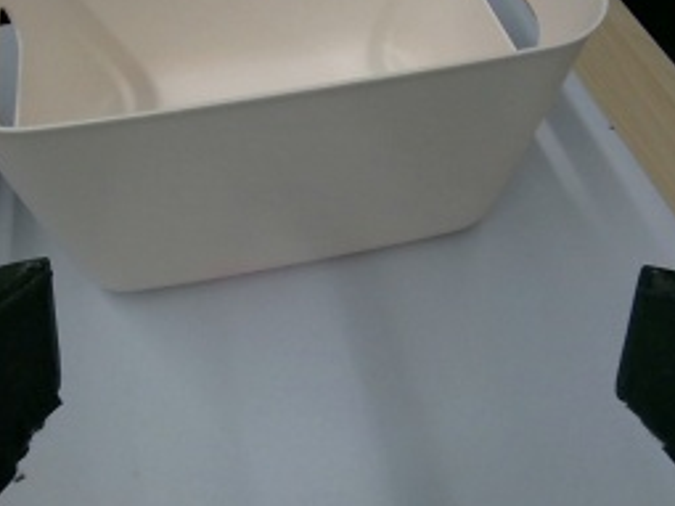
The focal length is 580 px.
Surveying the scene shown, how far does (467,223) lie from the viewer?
1.091ft

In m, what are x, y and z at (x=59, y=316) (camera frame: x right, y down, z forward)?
(-0.154, 0.035, 0.306)

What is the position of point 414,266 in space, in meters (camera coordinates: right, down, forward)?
(0.043, 0.007, 0.337)

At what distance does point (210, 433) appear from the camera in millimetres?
283

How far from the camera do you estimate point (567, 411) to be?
0.30 m

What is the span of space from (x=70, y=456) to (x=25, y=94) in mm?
182

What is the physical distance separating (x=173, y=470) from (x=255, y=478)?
4.0 cm

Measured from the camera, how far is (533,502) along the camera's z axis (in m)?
0.28

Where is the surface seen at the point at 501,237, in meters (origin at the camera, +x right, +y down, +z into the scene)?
(0.096, -0.010, 0.351)

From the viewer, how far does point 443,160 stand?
0.869 feet

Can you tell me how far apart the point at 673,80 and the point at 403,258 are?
0.29 m

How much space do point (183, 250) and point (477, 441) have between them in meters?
0.17

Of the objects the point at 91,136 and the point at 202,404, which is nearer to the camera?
the point at 91,136

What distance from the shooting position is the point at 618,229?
1.183ft

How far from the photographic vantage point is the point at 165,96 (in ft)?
1.27

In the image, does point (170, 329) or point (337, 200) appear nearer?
point (337, 200)

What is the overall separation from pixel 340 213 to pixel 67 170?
0.421 feet

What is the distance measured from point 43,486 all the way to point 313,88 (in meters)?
0.22

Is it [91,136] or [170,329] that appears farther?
[170,329]

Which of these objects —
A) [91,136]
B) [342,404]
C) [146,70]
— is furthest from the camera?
[146,70]

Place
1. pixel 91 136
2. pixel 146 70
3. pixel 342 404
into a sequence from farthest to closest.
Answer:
pixel 146 70 > pixel 342 404 > pixel 91 136

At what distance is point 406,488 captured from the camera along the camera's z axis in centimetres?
27.8

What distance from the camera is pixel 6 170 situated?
204 mm
